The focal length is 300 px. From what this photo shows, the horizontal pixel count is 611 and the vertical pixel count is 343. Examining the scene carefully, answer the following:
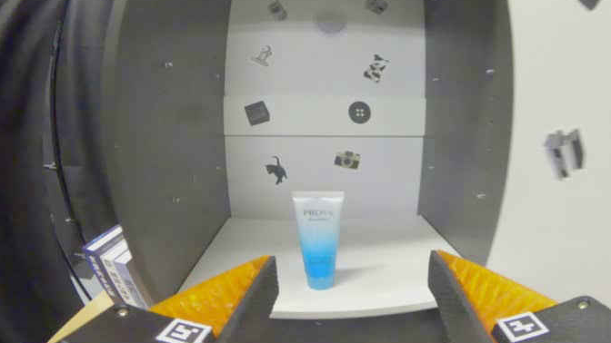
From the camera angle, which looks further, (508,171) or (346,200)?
(346,200)

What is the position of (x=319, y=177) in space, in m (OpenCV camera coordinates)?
(0.025, 0.013, 0.551)

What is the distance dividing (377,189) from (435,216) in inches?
5.30

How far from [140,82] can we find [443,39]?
0.430 m

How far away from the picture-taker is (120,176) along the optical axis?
0.215 m

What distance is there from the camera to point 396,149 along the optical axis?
529mm

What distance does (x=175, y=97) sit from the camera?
1.024ft

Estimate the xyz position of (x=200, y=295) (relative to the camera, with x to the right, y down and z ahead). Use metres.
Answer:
(-0.045, 0.059, 0.109)

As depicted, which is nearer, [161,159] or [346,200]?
[161,159]

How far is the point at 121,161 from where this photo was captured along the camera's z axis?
21.6 cm

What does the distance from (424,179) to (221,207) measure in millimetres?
366

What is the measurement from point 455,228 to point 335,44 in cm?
41.0

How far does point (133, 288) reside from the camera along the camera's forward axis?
1.532 feet

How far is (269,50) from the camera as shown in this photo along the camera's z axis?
19.65 inches

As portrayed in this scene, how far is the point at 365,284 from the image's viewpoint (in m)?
0.313

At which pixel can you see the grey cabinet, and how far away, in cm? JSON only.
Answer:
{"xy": [165, 104], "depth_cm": 29.2}

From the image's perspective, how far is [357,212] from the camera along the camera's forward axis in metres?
0.559

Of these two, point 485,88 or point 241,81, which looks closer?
point 485,88
